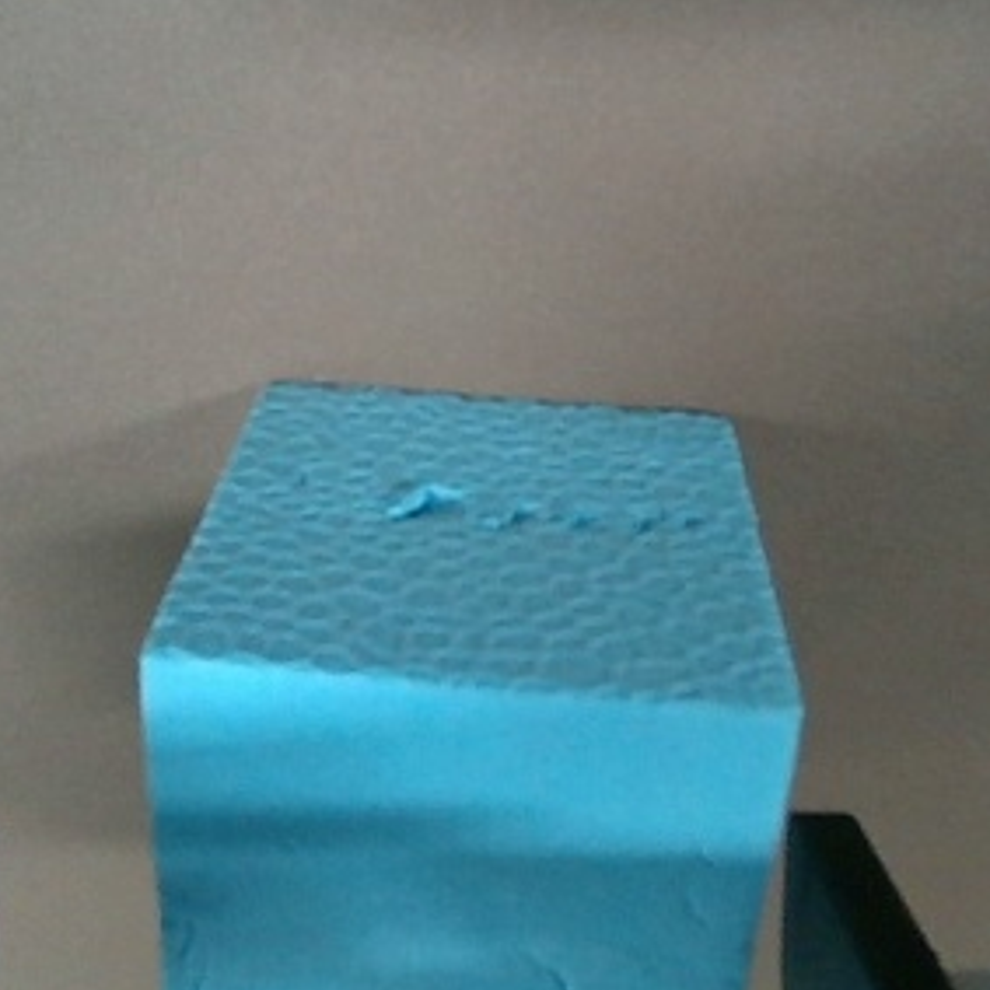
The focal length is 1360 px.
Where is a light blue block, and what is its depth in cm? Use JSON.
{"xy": [474, 711], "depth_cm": 12.0}
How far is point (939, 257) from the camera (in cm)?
16.4
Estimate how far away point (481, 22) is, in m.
0.154
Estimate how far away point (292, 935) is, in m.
0.131
